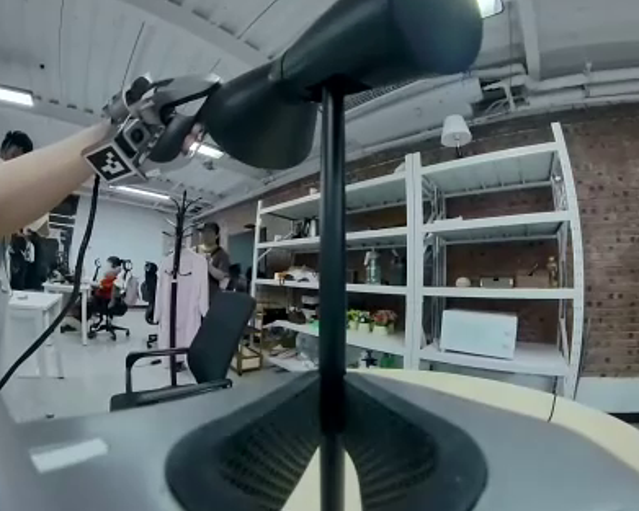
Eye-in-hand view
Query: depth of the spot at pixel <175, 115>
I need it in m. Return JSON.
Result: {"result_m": 0.271}
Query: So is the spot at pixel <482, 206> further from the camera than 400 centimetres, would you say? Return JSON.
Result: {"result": false}
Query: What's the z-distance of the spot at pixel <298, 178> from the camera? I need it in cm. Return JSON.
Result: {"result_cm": 355.9}
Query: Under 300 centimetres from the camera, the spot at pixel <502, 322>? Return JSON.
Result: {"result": true}
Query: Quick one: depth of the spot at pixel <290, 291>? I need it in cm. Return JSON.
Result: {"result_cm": 329.9}
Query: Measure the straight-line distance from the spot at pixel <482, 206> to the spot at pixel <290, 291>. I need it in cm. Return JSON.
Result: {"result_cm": 248.2}
